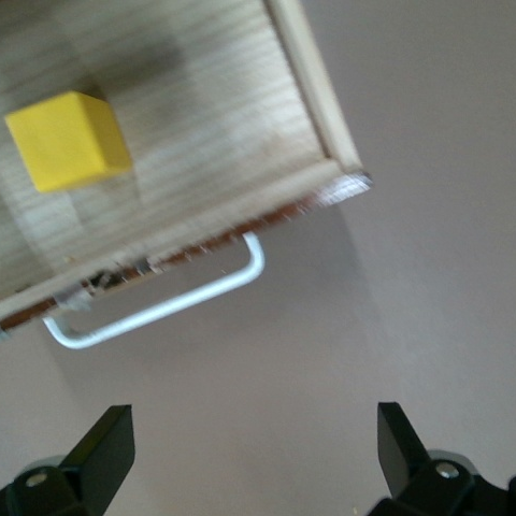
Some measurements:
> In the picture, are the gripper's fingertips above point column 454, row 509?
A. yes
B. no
A
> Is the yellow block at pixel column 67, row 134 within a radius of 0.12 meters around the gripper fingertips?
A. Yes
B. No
B
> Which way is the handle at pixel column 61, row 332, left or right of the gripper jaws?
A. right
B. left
B
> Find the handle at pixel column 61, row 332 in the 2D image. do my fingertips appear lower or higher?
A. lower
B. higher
A
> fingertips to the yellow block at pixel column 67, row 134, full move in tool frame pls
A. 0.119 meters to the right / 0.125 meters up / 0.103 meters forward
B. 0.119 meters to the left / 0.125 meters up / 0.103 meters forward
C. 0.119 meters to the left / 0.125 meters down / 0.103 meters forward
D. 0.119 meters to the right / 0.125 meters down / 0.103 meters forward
B
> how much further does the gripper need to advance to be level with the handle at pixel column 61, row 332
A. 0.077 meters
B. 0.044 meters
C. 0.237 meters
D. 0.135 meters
D
